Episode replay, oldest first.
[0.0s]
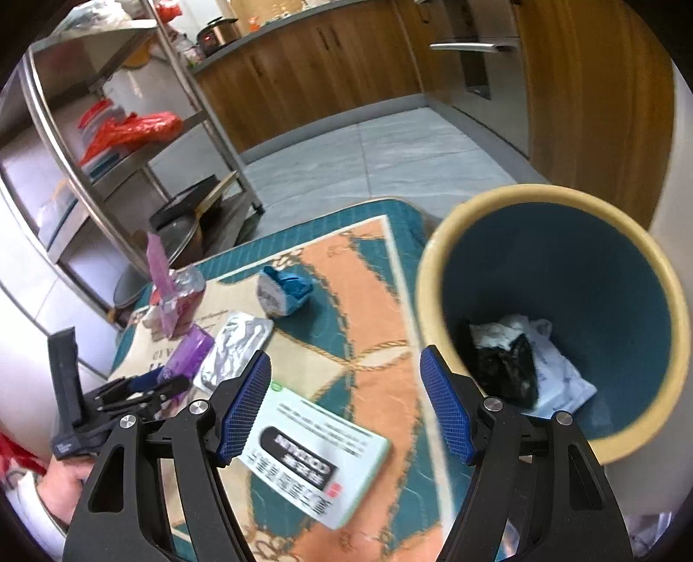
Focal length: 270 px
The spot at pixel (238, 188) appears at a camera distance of 90 cm.
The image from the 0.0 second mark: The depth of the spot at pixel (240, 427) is 8 cm.
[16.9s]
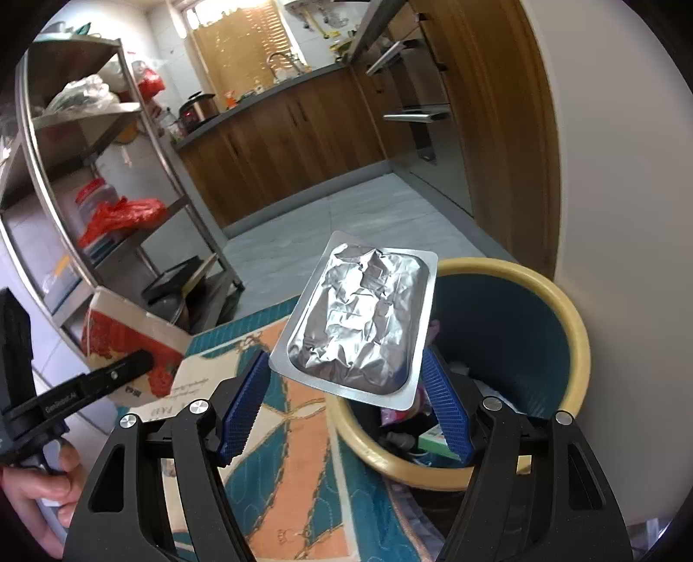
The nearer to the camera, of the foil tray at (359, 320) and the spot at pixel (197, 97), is the foil tray at (359, 320).
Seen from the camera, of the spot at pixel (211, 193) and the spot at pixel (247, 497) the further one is the spot at pixel (211, 193).
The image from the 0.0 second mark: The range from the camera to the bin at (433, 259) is 20 cm.
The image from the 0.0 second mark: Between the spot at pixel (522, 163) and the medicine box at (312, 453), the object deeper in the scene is the spot at pixel (522, 163).
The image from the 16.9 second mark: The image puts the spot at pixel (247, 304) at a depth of 95 cm.
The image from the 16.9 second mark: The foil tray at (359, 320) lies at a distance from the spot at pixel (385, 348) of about 2 cm.
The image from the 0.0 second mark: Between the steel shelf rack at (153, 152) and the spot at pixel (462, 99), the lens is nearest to the steel shelf rack at (153, 152).
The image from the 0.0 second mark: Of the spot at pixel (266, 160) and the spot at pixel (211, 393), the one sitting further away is the spot at pixel (266, 160).
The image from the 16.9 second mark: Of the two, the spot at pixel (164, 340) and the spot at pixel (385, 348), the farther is the spot at pixel (164, 340).
